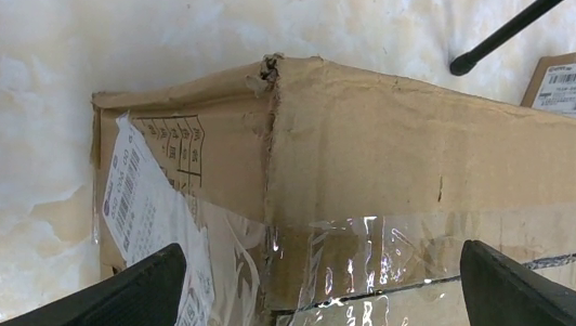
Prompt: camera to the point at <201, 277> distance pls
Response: It's roughly 6.1 inches from the lens.

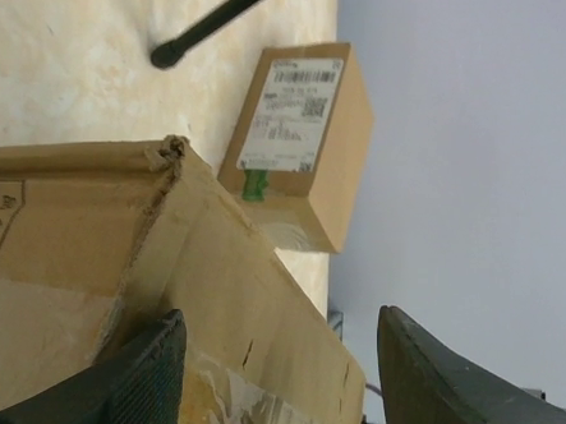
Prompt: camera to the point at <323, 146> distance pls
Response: It's roughly 19.7 inches from the lens.

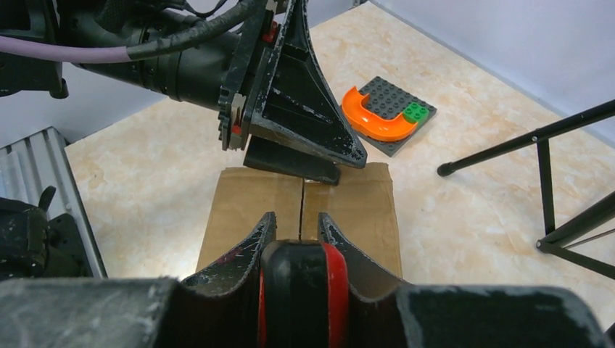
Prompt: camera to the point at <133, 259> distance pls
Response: It's roughly 16.7 inches from the lens.

